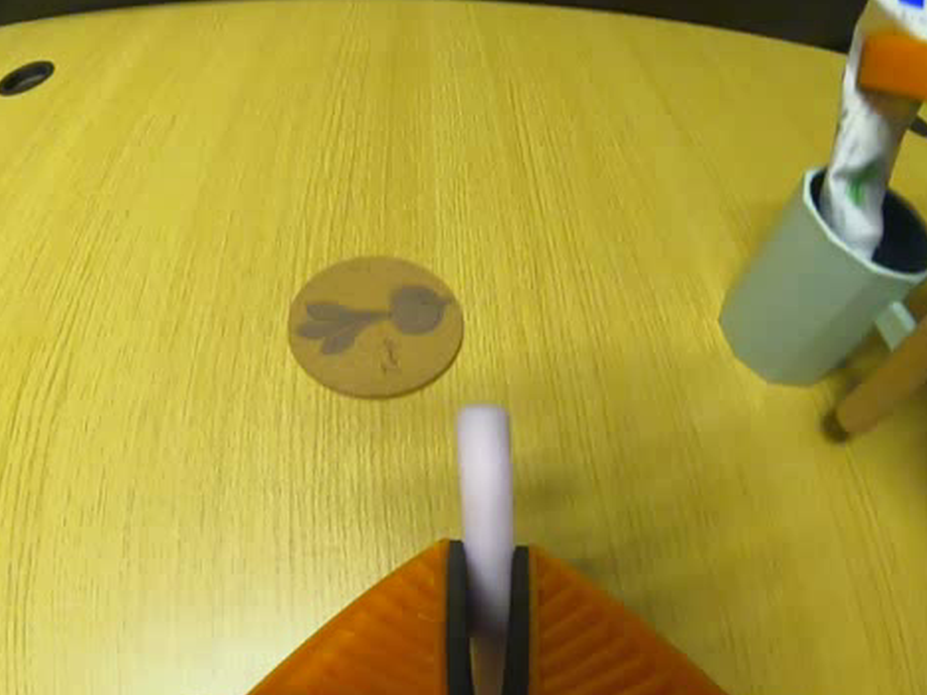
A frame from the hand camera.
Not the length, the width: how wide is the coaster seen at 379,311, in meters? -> Around 0.079 m.
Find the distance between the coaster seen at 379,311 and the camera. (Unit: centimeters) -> Around 28.6 cm.
